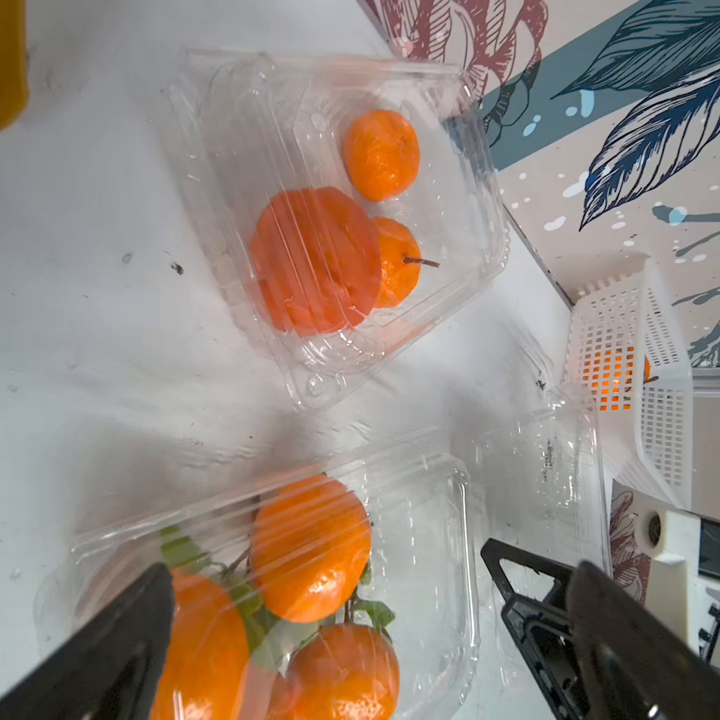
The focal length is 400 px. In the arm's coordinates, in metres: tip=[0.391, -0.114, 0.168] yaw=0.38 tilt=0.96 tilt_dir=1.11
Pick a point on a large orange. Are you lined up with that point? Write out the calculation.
Large orange: at (313, 248)
Spot straight below the gripper: (145, 488)
Offset right in the picture ≈ 0.048 m
Offset up in the picture ≈ 0.109 m
Picture right, in the arm's axes = (cos(yaw), sin(yaw)) = (cos(0.38), sin(0.38)) = (0.929, 0.371)
Picture up, in the arm's axes = (-sin(yaw), cos(yaw)) = (-0.371, 0.929)
Move = offset right · picture right + offset up · picture up = 0.048 · (0.929, 0.371) + 0.109 · (-0.371, 0.929) = (0.004, 0.119) m
Target = tip + move = (0.391, -0.114) + (0.004, 0.119) = (0.395, 0.005) m
Length of the move = √(0.004² + 0.119²) = 0.119 m
Lined up (within 0.02 m)? 0.119 ≥ 0.02, so no
